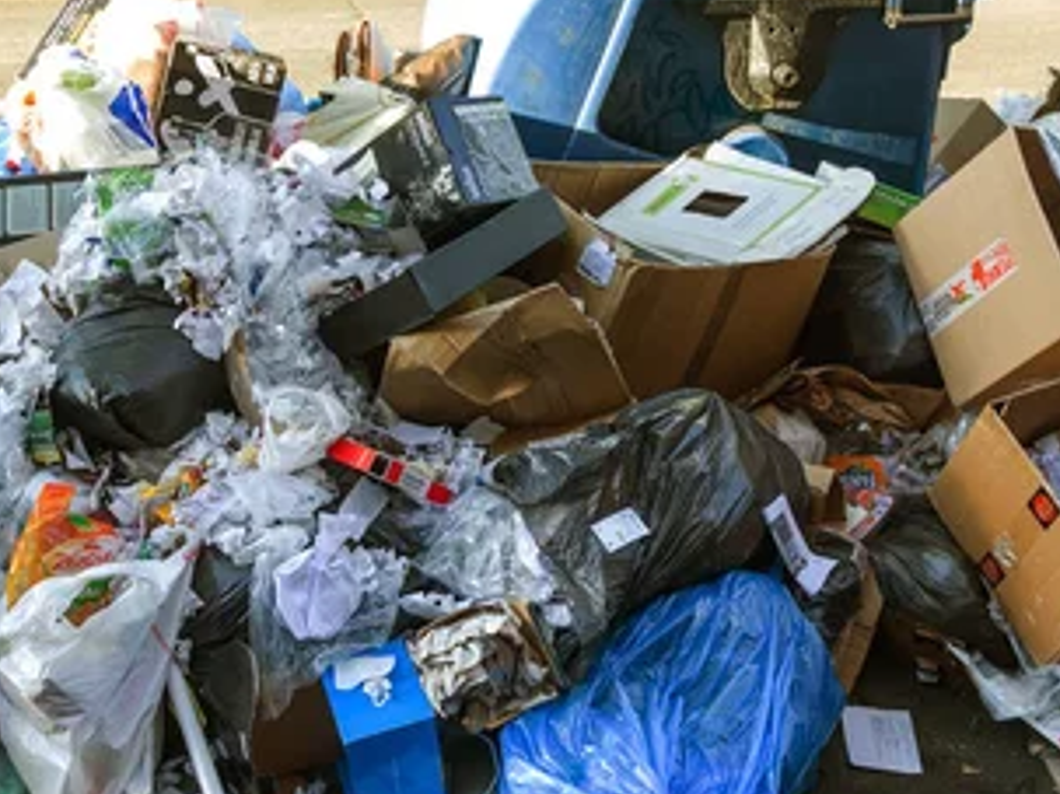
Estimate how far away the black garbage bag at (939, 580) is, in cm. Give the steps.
Opposite edges: (896, 498), (1011, 667)
Actual size ≈ 38.8 cm
Apparent size = sqrt((1011 - 896)^2 + (667 - 498)^2) = 204 px
Focal length ≈ 1330 px
Distance from the camera = focal length * actual size / apparent size = 1330 * 38.8 / 204 = 253.0 cm
